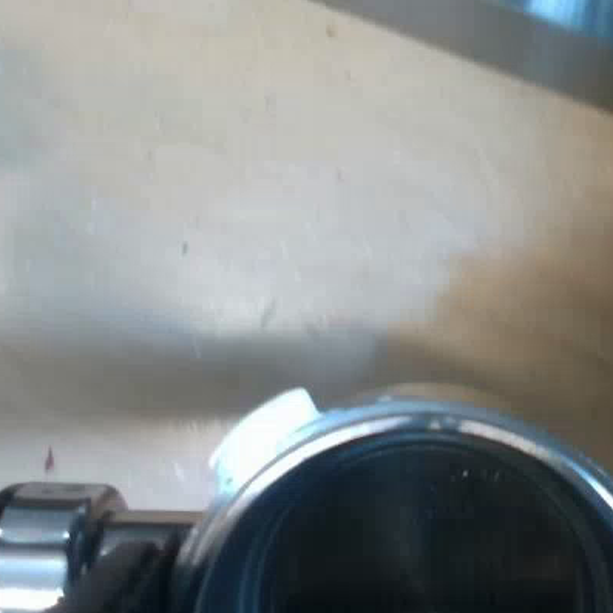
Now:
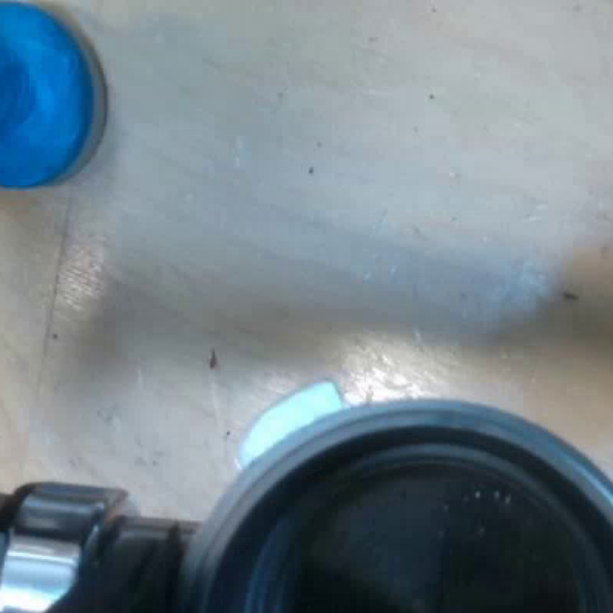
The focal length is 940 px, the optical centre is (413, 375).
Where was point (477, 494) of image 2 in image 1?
moved
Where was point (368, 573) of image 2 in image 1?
moved
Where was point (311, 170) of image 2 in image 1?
[183, 250]
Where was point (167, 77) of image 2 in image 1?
[6, 117]
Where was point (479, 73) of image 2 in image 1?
[395, 159]
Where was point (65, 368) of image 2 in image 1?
out of view
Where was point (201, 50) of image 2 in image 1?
[51, 89]
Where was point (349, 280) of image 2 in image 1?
[224, 384]
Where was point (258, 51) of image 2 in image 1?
[124, 99]
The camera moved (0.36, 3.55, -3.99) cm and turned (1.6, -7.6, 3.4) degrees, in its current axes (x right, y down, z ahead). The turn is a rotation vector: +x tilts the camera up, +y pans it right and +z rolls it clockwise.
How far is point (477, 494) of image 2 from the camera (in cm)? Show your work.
Same point in image 1: it moved, so can't triangulate
Depth by eye ~ 12.3 cm
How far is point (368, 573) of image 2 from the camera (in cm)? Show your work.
Same point in image 1: it moved, so can't triangulate
Depth by eye ~ 12.3 cm
